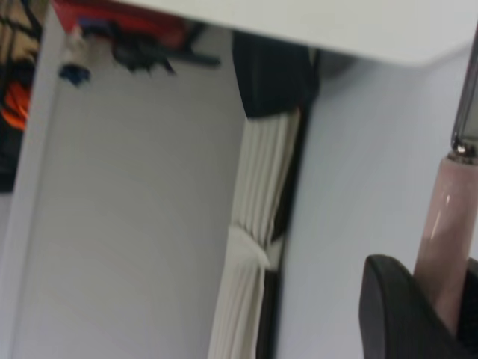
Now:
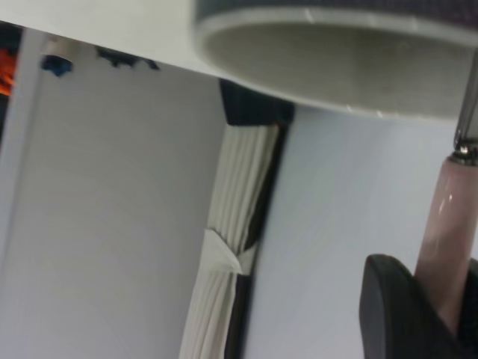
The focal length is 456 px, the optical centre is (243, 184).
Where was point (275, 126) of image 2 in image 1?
[297, 113]
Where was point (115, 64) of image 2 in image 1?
[132, 69]
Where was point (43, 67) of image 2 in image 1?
[61, 76]
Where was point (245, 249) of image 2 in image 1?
[272, 242]
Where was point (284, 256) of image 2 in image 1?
[316, 240]
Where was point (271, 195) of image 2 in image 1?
[296, 184]
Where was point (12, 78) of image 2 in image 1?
[27, 108]
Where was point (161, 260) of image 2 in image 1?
[185, 265]
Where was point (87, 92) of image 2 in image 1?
[105, 99]
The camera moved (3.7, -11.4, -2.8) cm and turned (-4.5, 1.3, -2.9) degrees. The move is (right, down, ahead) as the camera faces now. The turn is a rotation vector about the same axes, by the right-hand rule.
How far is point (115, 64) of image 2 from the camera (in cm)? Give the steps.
In image 1: (132, 69)
Lens distortion: small
With the camera's turn undone = (132, 69) rotated by (4.5, -1.3, 2.9) degrees = (125, 23)
Disparity in y = 23 - 64 = -41 px
Pixels from centre = 23 - 184 = -161 px
Depth = (focal length * move down - pixels from centre * move ahead) / disparity = (456 * (-11.4) - (-161) * (-2.8)) / (-41) = (-5198.4 - 450.8) / (-41) = -5649.2 / (-41) = 137.8 cm
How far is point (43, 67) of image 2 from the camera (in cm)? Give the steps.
In image 1: (61, 76)
Lens distortion: small
With the camera's turn undone = (61, 76) rotated by (4.5, -1.3, 2.9) degrees = (51, 26)
Disparity in y = 26 - 67 = -41 px
Pixels from centre = 26 - 184 = -158 px
Depth = (focal length * move down - pixels from centre * move ahead) / disparity = (456 * (-11.4) - (-158) * (-2.8)) / (-41) = (-5198.4 - 442.4) / (-41) = -5640.8 / (-41) = 137.6 cm
